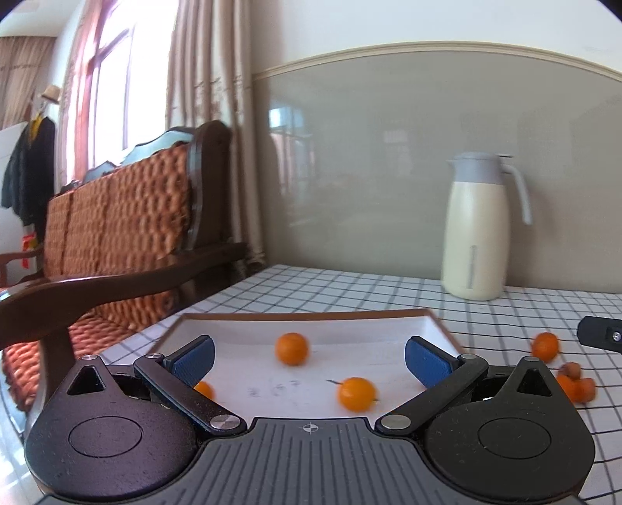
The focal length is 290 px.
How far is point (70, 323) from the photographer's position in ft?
1.082

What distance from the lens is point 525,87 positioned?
1.380 feet

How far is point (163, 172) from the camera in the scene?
69.0 cm

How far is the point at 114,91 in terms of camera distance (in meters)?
1.179

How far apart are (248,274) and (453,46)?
814 millimetres

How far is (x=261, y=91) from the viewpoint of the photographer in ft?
2.320

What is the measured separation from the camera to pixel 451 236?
1.616 feet

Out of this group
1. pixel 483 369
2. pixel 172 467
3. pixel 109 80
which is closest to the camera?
pixel 172 467

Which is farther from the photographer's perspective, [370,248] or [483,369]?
[370,248]

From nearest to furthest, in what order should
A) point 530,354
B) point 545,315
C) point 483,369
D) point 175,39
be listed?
point 483,369
point 530,354
point 545,315
point 175,39

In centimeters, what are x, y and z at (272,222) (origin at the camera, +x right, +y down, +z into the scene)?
(-10.5, -13.0, 79.3)

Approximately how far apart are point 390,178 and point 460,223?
0.721 ft

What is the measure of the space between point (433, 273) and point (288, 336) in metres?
0.439

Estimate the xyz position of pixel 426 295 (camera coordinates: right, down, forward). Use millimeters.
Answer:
(220, 51, 523)

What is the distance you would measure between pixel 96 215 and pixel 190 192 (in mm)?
583

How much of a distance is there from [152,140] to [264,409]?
905mm

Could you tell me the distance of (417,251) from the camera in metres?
0.638

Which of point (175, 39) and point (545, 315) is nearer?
point (545, 315)

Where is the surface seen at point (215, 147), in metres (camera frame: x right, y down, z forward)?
(-0.247, -0.313, 0.676)

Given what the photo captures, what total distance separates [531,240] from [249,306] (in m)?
0.616

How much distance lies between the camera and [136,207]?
0.741 metres

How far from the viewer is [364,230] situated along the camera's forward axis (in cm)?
68.5

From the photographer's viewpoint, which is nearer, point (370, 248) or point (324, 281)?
point (324, 281)
